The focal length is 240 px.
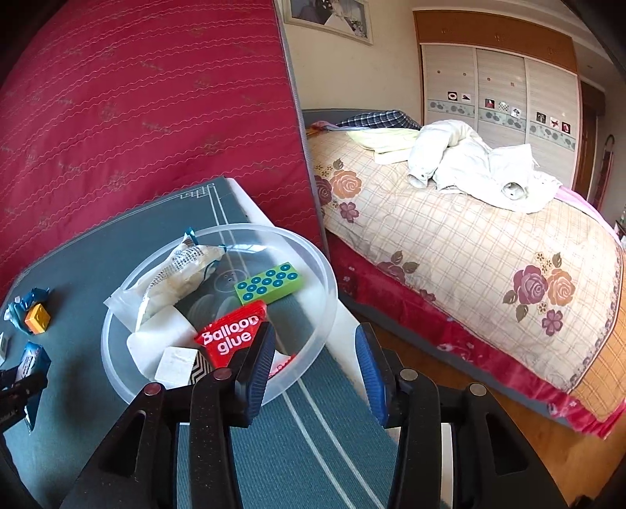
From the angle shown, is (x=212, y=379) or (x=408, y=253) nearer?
(x=212, y=379)

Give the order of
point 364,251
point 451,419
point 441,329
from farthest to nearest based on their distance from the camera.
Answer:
point 364,251 → point 441,329 → point 451,419

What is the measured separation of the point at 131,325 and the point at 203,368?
0.11 m

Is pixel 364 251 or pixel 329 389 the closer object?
pixel 329 389

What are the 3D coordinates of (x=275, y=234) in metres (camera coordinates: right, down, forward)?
(-0.042, -0.034, 0.261)

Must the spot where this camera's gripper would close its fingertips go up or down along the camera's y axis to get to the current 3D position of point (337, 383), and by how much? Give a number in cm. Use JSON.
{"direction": "down", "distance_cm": 4.8}

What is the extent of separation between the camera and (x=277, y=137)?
697 millimetres

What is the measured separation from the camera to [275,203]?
0.76 m

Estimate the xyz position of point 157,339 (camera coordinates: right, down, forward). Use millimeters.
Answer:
(-123, 58, 155)

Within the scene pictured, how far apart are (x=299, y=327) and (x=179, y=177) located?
0.62m

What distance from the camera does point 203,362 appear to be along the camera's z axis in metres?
0.15

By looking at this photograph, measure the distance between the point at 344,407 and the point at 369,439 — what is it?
30 millimetres

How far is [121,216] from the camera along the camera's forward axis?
44.6cm

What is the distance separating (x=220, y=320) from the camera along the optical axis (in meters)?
0.18

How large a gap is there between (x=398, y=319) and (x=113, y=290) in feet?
2.88

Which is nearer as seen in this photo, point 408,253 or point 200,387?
point 200,387

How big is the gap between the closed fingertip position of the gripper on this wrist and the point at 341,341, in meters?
0.07

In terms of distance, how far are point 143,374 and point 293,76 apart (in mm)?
912

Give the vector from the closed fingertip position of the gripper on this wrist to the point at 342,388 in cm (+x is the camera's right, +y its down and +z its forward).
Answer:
(1.9, 5.1, 2.6)

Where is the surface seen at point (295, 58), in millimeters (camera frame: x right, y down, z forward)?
(-134, -1608, 1351)

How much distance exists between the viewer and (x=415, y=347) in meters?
0.87

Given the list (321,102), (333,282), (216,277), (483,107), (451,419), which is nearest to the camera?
(451,419)

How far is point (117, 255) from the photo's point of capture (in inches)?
12.32

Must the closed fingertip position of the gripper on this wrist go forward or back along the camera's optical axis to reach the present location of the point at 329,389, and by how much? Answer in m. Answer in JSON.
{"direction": "forward", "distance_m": 0.027}

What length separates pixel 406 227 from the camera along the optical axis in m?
0.79

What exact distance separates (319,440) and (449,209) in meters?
0.80

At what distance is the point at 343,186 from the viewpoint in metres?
0.89
